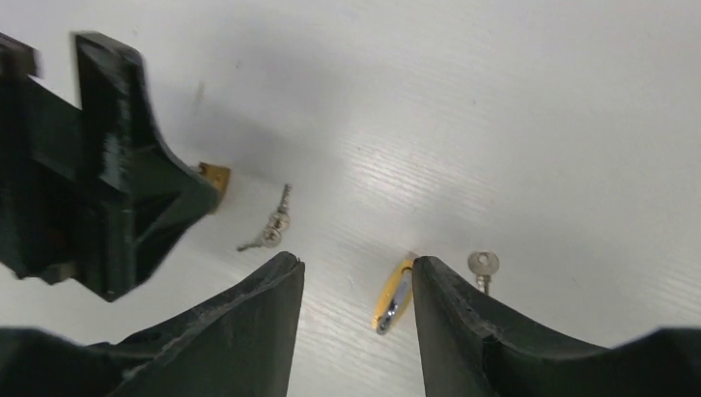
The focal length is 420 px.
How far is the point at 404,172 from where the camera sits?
0.283 metres

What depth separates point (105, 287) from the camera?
168 millimetres

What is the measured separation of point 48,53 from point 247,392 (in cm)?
37.5

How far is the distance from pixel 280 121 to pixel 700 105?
27.0cm

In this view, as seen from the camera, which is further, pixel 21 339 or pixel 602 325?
pixel 602 325

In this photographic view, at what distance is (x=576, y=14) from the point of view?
0.263m

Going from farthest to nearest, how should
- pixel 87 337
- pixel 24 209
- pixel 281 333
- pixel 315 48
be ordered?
pixel 87 337, pixel 315 48, pixel 24 209, pixel 281 333

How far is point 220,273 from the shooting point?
1.014 ft

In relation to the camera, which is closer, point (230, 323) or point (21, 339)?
point (21, 339)

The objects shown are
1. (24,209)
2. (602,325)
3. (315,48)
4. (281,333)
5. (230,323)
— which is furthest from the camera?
(315,48)

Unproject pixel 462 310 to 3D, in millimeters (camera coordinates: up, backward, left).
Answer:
(-24, -88, -24)

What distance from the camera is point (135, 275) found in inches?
7.01

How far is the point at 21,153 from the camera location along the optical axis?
137 mm

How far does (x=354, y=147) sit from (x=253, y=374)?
0.716ft

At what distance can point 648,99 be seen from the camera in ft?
0.832

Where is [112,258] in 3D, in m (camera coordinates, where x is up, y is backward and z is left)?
(-0.023, -0.162, 0.092)

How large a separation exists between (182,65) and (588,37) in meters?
0.284

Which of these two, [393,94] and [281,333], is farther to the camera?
[393,94]

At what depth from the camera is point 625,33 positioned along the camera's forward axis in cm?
25.7

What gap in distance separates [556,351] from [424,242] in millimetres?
220

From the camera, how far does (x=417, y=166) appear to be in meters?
0.281

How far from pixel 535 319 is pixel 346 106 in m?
0.190

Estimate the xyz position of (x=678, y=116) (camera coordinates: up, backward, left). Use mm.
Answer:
(51, -250, -203)
